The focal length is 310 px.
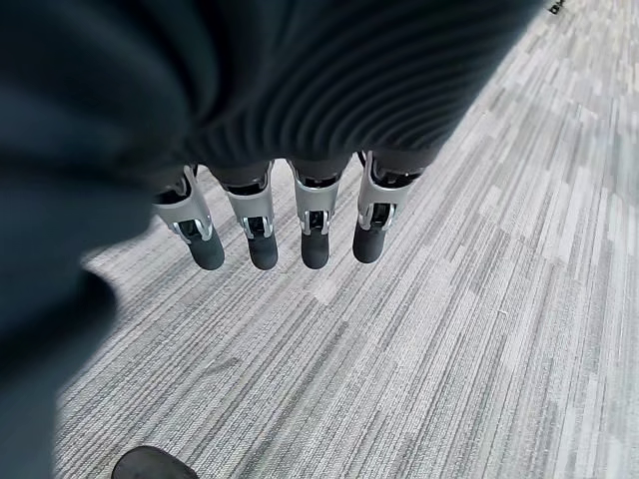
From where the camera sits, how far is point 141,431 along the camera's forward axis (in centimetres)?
43.4

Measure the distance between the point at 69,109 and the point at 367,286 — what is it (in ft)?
1.923

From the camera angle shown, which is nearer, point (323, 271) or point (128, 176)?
point (128, 176)

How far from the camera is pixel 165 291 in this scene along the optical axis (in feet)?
1.641

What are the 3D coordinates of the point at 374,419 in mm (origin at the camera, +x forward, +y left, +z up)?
(515, -115, -269)

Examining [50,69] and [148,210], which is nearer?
[50,69]

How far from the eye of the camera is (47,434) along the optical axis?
0.070 m

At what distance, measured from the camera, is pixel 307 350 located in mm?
523

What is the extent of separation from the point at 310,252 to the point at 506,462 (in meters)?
0.618

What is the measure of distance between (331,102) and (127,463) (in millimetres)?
505

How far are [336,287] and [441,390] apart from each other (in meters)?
0.255

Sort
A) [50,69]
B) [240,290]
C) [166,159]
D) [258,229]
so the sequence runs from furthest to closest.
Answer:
[240,290] > [258,229] > [166,159] > [50,69]

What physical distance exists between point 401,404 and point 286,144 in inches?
22.21

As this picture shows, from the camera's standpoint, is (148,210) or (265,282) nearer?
(148,210)

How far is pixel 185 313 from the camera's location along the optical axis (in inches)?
19.49

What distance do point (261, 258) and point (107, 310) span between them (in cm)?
12.5

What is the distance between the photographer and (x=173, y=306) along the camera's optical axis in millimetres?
495

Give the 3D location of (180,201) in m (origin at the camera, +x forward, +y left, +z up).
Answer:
(0.117, 0.046, 0.020)

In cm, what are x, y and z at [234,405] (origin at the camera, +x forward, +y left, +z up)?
(46.8, 10.4, -22.4)

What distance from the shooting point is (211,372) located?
475 millimetres

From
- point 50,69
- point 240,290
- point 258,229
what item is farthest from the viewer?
point 240,290

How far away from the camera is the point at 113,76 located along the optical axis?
0.143ft

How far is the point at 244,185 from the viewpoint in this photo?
4.45 inches
